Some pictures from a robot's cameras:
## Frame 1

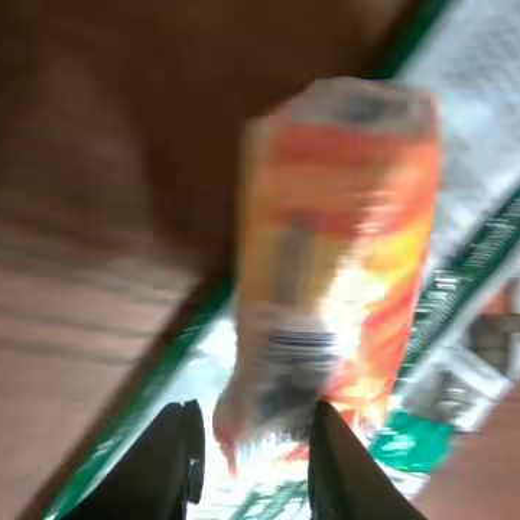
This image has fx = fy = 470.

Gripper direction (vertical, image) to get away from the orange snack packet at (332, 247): down.
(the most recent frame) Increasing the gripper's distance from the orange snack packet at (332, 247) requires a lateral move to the left.
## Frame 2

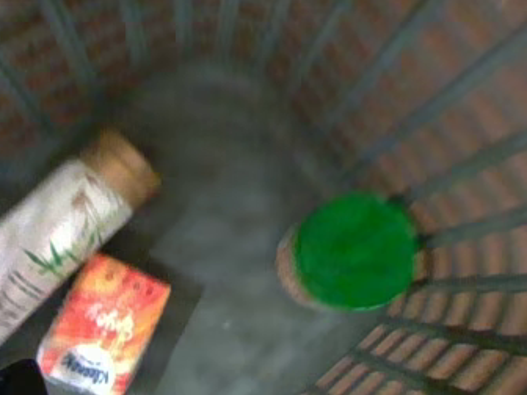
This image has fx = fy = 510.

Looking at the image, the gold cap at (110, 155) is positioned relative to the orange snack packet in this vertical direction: up.
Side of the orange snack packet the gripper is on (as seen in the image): right
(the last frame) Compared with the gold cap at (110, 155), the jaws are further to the right in the image.
